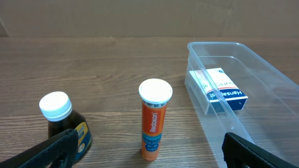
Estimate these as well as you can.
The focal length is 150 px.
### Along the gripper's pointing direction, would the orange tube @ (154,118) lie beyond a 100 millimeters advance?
No.

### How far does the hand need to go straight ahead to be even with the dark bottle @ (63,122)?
0.068 meters.

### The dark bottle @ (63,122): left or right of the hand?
Left.

